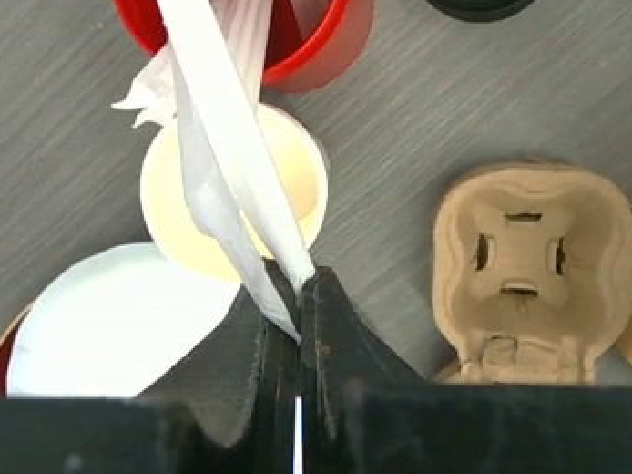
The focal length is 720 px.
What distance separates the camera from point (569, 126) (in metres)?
0.427

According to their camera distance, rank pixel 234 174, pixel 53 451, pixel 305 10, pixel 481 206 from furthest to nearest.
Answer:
pixel 481 206, pixel 305 10, pixel 234 174, pixel 53 451

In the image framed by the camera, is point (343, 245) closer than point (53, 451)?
No

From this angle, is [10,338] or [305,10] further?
[10,338]

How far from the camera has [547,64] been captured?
42.3cm

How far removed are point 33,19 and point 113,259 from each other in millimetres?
174

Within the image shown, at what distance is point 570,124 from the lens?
42.7cm

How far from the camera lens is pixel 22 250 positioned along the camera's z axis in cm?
49.5

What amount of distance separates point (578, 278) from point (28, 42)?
379 millimetres

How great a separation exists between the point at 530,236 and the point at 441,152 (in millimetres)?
74

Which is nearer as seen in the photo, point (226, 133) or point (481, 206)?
point (226, 133)

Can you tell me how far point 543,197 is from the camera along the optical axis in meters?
0.378

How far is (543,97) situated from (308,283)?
0.342m

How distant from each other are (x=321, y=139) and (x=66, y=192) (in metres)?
0.179

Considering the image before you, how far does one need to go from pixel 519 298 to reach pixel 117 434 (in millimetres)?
411

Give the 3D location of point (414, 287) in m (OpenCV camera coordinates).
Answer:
(0.062, 0.031, 0.458)

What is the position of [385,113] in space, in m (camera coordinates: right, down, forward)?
(0.043, -0.077, 0.442)

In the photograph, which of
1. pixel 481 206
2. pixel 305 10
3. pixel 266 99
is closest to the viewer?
pixel 305 10

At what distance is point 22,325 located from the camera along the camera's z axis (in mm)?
455

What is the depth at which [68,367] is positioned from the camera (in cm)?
46.5

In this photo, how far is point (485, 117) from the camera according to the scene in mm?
434

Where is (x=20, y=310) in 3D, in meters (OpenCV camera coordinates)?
(-0.207, 0.051, 0.503)

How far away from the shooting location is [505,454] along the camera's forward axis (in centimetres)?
3.4
